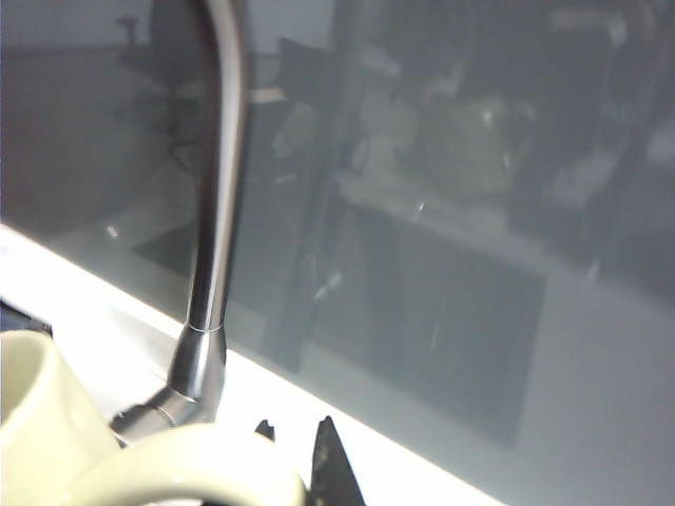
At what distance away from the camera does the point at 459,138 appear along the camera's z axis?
27.5cm

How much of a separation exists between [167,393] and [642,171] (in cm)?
32.0

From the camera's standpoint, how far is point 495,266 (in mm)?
297

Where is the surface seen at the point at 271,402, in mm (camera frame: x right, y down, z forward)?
(-60, 125, 398)

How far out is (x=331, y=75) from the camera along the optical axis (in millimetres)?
288

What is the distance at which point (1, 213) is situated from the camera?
47.6 cm

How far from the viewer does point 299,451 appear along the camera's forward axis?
0.39m

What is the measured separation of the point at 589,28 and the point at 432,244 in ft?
0.46

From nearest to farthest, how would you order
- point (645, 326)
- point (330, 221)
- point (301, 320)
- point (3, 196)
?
1. point (645, 326)
2. point (330, 221)
3. point (301, 320)
4. point (3, 196)

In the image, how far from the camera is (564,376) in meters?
0.31

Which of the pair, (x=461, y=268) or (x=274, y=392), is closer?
(x=461, y=268)

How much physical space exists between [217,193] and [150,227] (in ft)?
0.51

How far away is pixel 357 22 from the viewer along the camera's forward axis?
270 millimetres

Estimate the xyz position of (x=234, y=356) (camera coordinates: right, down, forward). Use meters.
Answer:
(-0.095, 0.092, 0.421)

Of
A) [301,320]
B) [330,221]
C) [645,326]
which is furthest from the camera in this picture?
[301,320]

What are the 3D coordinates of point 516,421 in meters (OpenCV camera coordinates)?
(0.119, 0.117, 0.331)

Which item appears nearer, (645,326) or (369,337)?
(645,326)

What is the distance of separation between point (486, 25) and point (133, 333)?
1.189 ft

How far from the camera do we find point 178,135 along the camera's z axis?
0.35 m

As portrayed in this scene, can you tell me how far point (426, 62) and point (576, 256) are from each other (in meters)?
0.14

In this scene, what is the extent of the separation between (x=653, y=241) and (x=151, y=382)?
394 millimetres

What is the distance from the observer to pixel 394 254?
320 millimetres
